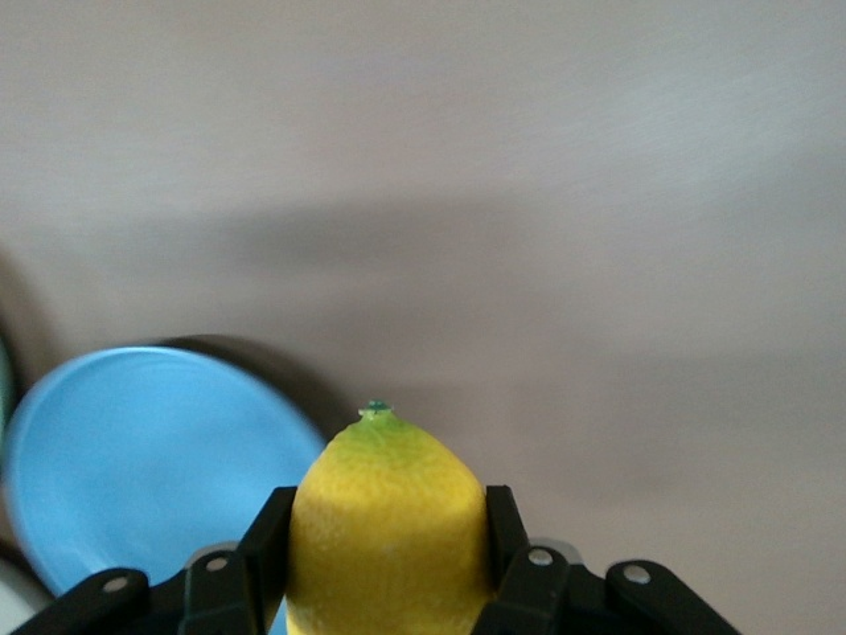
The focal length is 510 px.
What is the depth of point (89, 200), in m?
0.266
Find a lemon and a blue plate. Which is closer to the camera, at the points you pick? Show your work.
Lemon: pixel (389, 516), depth ≈ 12.6 cm
Blue plate: pixel (146, 453), depth ≈ 29.1 cm
Depths: 12.6 < 29.1
Closer to the camera: lemon
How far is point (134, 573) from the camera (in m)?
0.108
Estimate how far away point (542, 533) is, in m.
0.278
